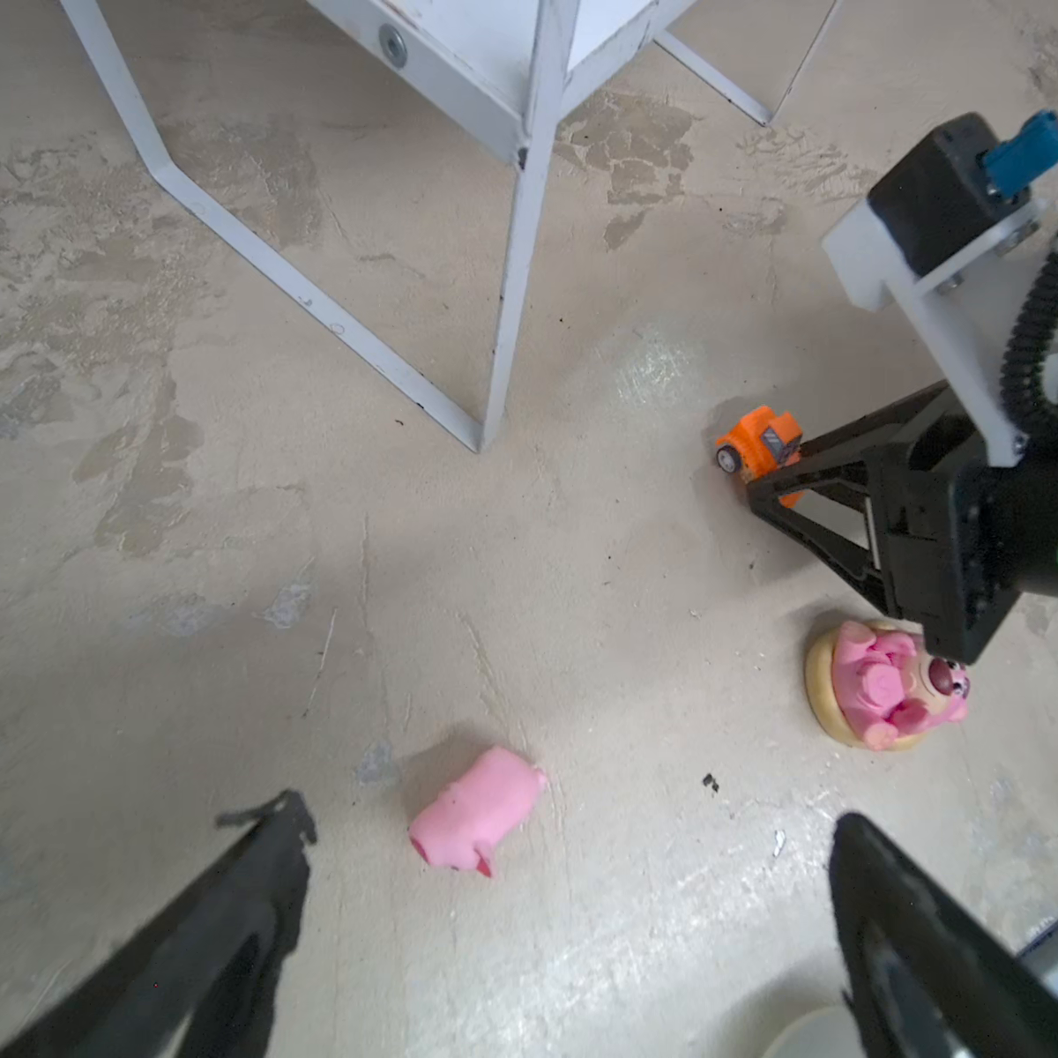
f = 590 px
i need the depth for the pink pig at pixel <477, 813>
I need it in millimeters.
205
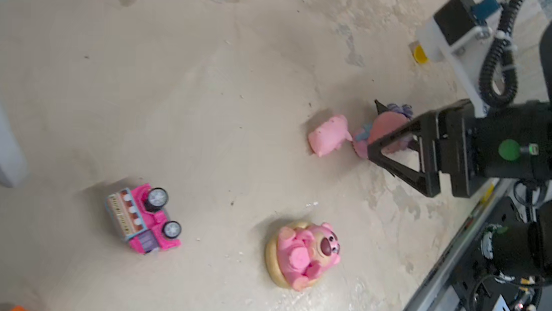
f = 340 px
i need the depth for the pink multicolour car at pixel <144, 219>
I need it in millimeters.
226
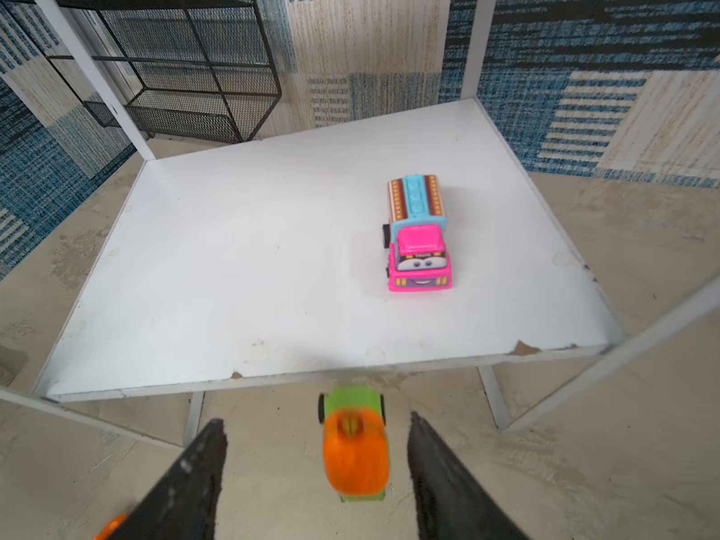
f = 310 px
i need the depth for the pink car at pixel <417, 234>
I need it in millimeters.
139
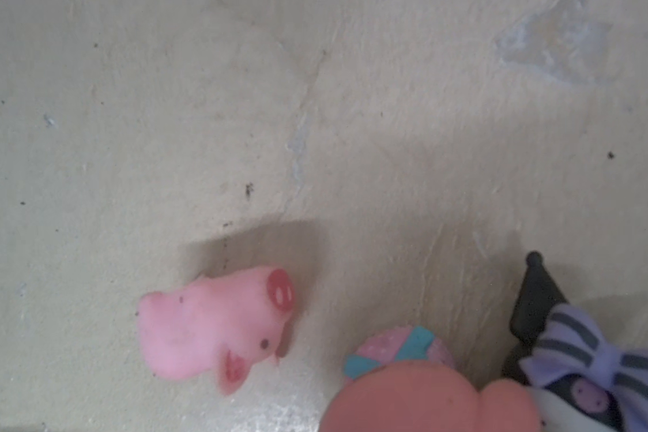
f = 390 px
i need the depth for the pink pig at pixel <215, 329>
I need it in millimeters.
102
